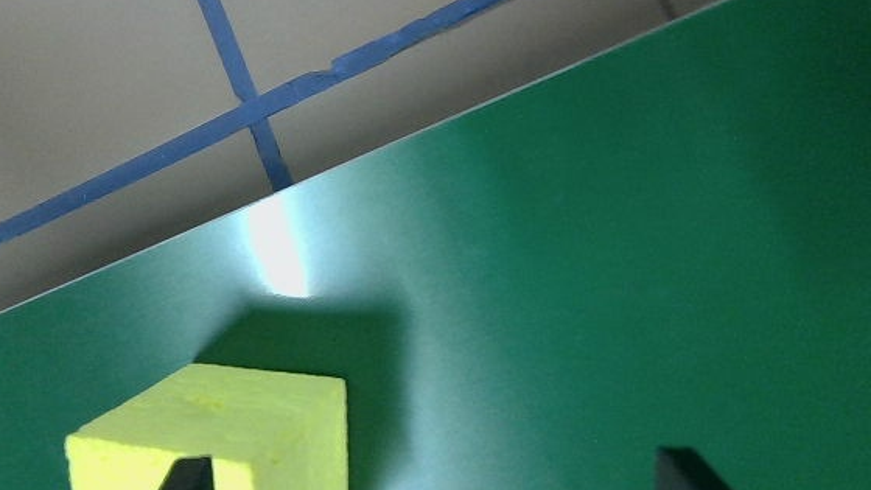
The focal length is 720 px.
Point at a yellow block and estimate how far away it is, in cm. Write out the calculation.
Pixel: (271, 428)
Opposite edges: (70, 472), (346, 472)
Size in pixels = 346 − 70 = 276 px
True size ≈ 8.3 cm
Distance from the camera = focal length × true size ÷ size in pixels = 720 × 8.3 ÷ 276 = 21.7 cm
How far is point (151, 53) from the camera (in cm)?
32.4
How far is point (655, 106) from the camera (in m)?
0.197
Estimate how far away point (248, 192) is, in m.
0.318
